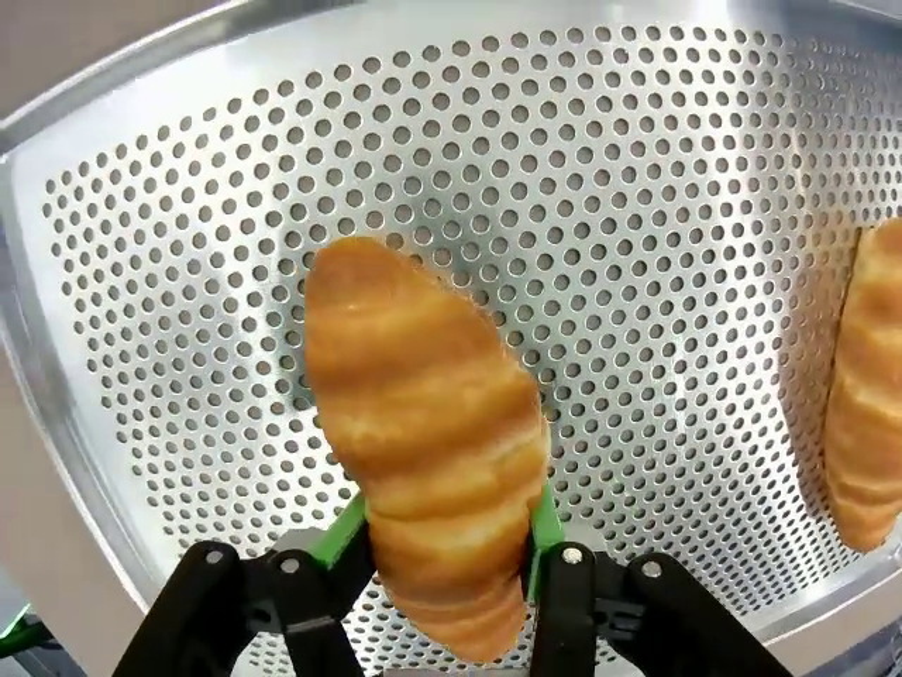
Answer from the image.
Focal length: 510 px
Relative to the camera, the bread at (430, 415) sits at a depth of 4.2 inches.
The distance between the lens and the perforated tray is 5.3 inches.
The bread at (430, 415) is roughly 1.9 inches across.
